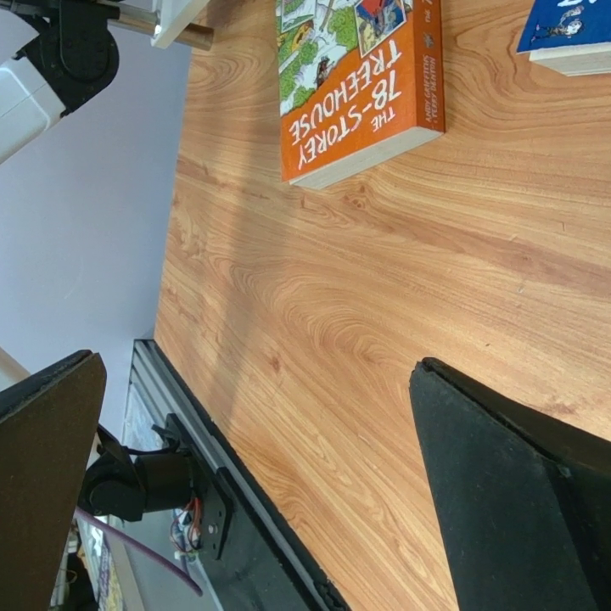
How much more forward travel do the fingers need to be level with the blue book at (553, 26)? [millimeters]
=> 147mm
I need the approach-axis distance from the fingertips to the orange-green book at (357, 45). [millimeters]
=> 268mm
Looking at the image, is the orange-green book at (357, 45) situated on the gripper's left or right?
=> Right
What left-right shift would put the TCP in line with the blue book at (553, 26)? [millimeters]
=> 123mm right
